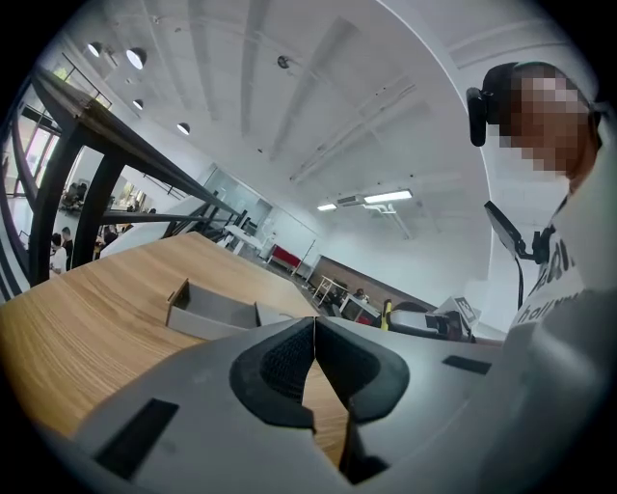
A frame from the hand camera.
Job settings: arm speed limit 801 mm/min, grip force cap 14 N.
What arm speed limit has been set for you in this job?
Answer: 801 mm/min
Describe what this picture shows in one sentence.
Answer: A fisheye view over a gripper with dark jaws shows a wooden tabletop with a grey open box on it, a person wearing a head-mounted device on the right, and a large white room with ceiling lights behind.
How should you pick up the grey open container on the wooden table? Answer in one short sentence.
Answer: Grip one of its thin side walls gently and keep it level as you lift.
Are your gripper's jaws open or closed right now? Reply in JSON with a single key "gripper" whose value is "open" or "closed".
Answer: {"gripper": "open"}
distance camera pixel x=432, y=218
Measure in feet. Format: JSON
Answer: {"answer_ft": 8.8}
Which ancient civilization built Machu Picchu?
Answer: The Inca
